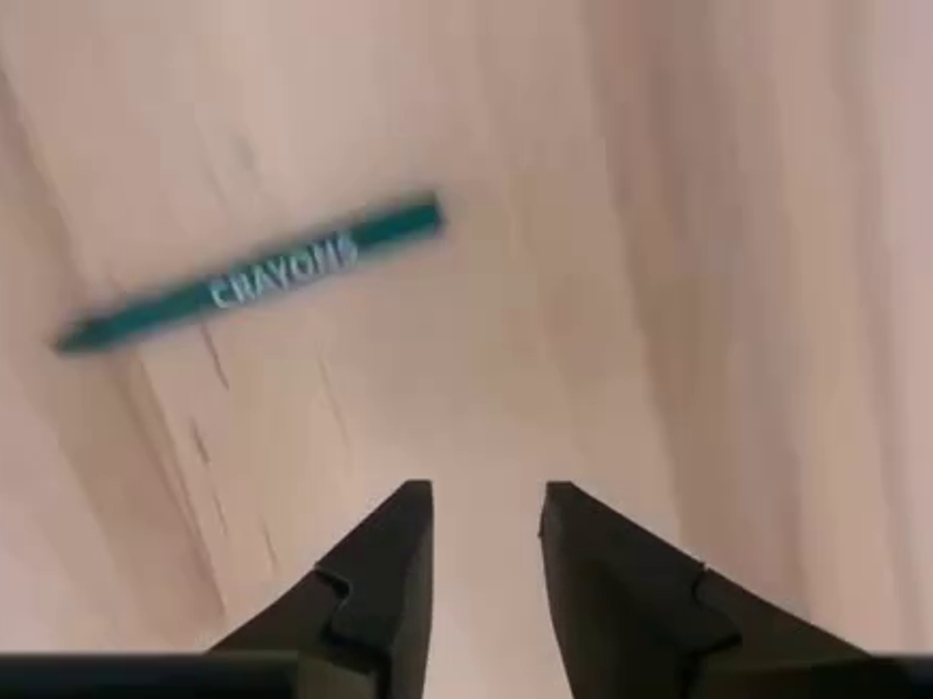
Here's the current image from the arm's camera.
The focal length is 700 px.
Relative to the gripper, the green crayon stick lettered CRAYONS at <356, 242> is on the left.
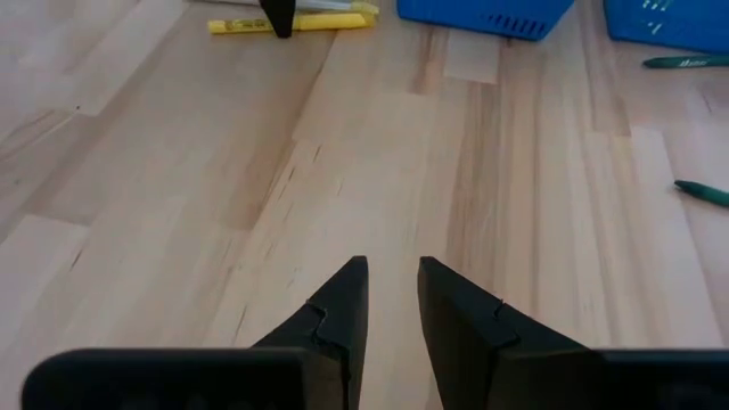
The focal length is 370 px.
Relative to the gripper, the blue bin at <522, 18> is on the right.
